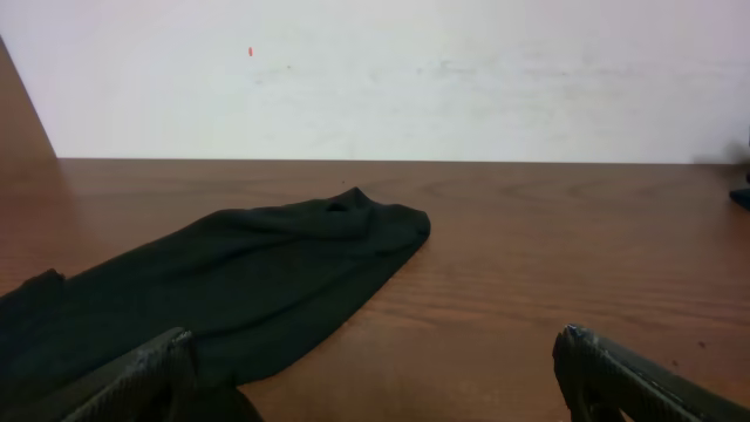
Work out how far left or right the black garment at [261, 276] is from the claw. Reply in plain English.
In the left-right direction, the black garment at [261, 276] is displaced from the claw by 4.3 in left.
Tell me whether the jaws would still fall short of the black garment at [261, 276] once pushed 15 in along their axis. (Y/N)
N.
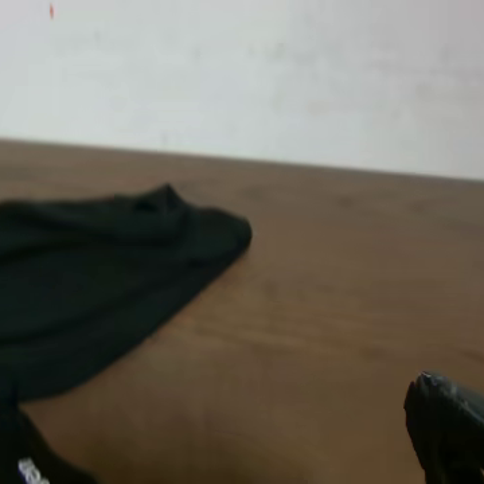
Work out how far left or right the black garment at [14, 297] is from the claw. Reply in plain English.
In the left-right direction, the black garment at [14, 297] is displaced from the claw by 5.6 in left.
Tell me whether the jaws would still fall short of the black garment at [14, 297] once pushed 3.4 in along their axis. (Y/N)
Y.
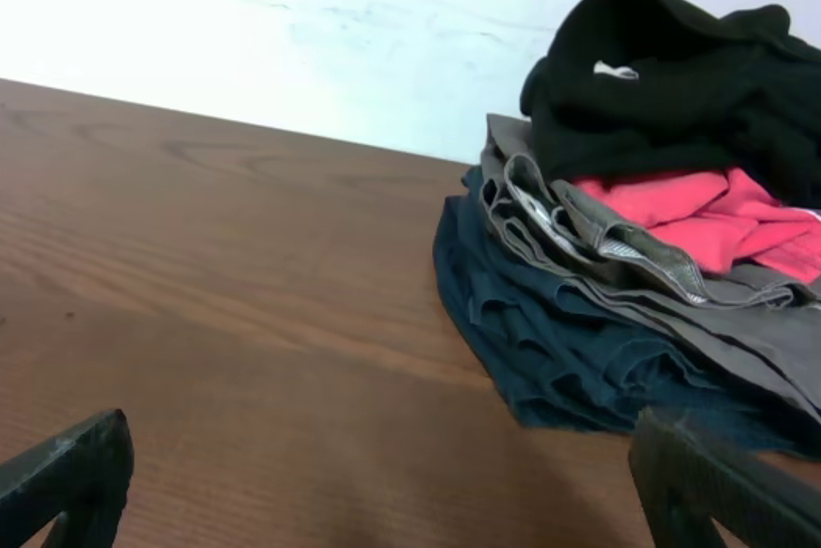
Work out how far left or right the navy cloth at [581, 367] is from the claw. Reply in plain English.
In the left-right direction, the navy cloth at [581, 367] is displaced from the claw by 4.5 in right.
Tell me whether the jaws would still fall short of the navy cloth at [581, 367] once pushed 3.7 in along their axis. (Y/N)
Y.
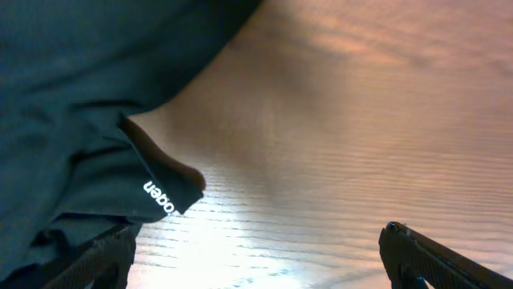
Work out how far left or right the black garment at [100, 57] is from the claw. Reply in plain English.
In the left-right direction, the black garment at [100, 57] is displaced from the claw by 4.5 in left.
Tell me whether the jaws would still fall short of the black garment at [100, 57] once pushed 10 in along their axis. (Y/N)
N.
